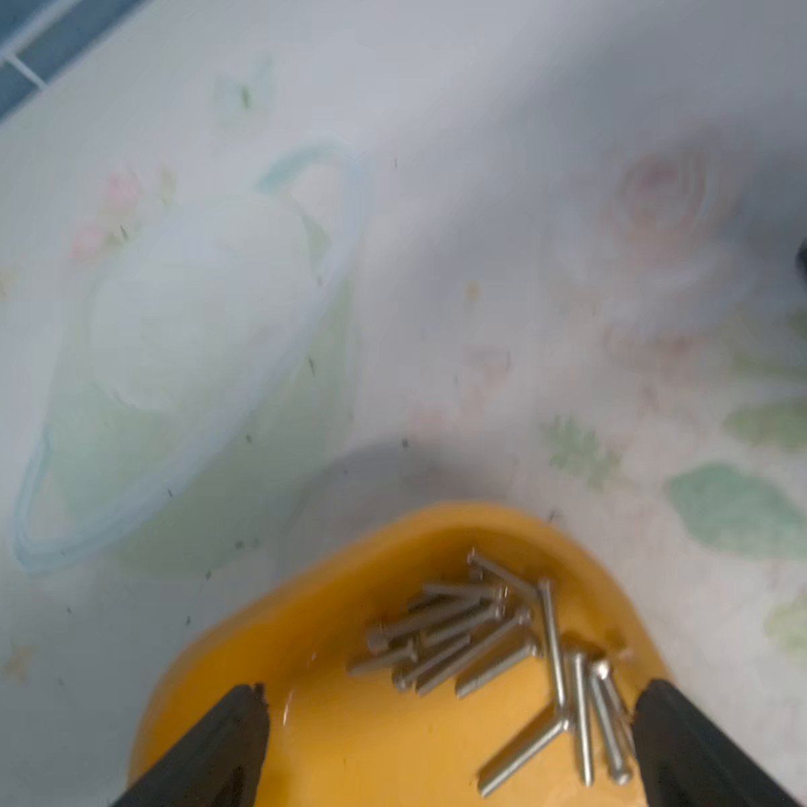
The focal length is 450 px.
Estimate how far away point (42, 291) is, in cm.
27.7
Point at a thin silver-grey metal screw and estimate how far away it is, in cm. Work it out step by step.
Position in the image: (469, 682)
Edges: (456, 694), (537, 640)
Apparent size = sqrt((537 - 456)^2 + (694 - 640)^2) = 97 px
True size ≈ 3.8 cm
Depth = focal length * true size / apparent size = 450 * 3.8 / 97 = 17.6 cm
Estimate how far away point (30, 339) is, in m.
0.27
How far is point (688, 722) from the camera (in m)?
0.08
